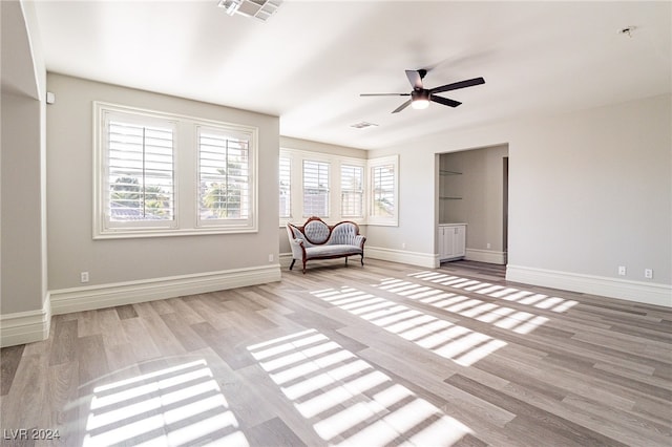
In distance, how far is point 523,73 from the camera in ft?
11.9

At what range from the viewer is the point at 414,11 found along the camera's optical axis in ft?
8.29

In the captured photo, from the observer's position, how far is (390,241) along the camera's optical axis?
7.90m

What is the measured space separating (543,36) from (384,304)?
3.22 m

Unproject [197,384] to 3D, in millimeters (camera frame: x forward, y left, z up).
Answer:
(2277, 959, -1120)

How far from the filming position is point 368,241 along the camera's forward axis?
27.8ft

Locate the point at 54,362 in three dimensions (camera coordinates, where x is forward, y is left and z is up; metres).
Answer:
(2.59, 2.23, -1.10)

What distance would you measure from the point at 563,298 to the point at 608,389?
2681mm

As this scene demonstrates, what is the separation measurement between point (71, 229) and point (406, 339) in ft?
13.2

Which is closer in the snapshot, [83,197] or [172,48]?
[172,48]

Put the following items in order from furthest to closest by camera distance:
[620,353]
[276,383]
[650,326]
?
[650,326] > [620,353] > [276,383]

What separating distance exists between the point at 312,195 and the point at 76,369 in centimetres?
543

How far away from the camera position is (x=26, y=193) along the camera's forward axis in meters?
3.02

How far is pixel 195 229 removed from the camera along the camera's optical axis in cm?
475

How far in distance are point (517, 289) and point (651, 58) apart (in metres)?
3.24

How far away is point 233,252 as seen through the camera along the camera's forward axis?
512 centimetres

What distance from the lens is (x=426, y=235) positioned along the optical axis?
708 cm

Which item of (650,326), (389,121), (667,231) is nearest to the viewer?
(650,326)

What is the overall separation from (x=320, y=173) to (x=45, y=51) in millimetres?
5029

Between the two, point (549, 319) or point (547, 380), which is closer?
point (547, 380)

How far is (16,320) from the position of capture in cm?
297

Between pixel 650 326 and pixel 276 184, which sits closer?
pixel 650 326

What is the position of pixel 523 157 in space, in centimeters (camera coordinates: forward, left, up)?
(551, -315, 110)
